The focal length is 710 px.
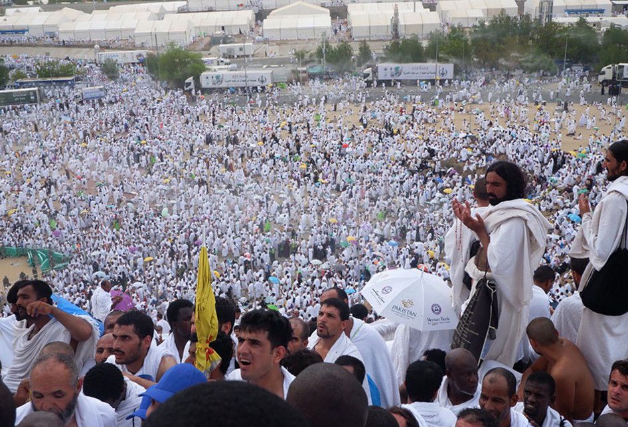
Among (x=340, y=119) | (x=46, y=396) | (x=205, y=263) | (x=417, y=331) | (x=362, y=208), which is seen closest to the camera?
(x=46, y=396)

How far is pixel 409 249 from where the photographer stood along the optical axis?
12219 millimetres

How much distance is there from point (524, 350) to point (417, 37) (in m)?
31.4

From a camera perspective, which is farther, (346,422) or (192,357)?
(192,357)

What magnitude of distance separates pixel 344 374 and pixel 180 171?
17.1 m

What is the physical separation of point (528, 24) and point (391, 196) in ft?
60.4

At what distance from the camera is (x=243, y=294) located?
11648mm

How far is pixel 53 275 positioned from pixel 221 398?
1271 cm

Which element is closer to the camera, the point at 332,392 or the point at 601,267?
the point at 332,392

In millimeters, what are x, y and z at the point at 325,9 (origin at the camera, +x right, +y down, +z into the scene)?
(638, -11194, 38750)

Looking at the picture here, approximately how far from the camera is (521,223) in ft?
10.0

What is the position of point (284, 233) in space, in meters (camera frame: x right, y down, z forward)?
(-0.58, 0.39, 13.77)

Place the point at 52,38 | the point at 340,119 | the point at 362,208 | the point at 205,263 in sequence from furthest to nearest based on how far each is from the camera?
the point at 52,38 > the point at 340,119 > the point at 362,208 > the point at 205,263

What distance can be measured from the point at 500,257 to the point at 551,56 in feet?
92.5

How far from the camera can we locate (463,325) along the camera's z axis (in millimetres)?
3199

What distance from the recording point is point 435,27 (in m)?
34.4

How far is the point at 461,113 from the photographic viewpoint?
24266mm

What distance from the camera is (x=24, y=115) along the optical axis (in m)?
26.1

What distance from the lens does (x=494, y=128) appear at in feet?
65.3

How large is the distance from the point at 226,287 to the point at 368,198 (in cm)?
521

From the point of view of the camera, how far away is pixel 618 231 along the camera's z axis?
3.00 m

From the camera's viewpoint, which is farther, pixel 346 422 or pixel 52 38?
pixel 52 38

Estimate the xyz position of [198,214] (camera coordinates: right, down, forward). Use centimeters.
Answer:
(-252, 3, 1538)
